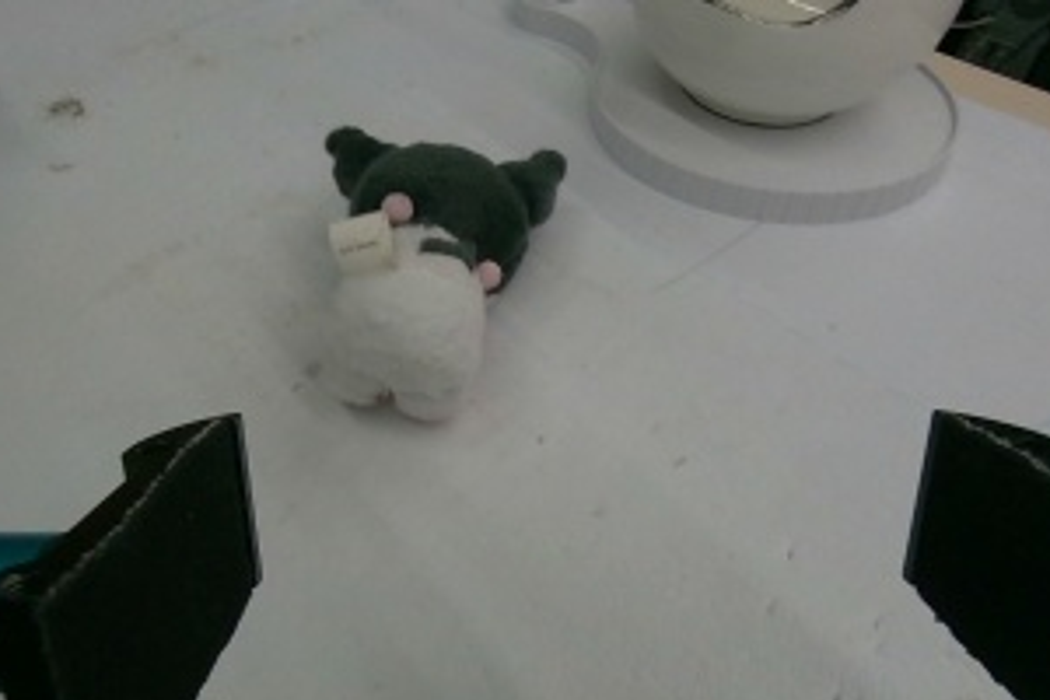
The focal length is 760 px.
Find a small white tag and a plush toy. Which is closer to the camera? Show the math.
Small white tag: pixel (362, 232), depth ~ 21.3 cm
Plush toy: pixel (446, 208), depth ~ 23.9 cm
Compare the depths: 21.3 < 23.9
Answer: small white tag
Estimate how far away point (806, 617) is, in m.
0.206
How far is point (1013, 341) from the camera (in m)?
0.272
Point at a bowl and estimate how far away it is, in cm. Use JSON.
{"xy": [782, 61], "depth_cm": 29.1}
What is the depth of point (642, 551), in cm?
21.9
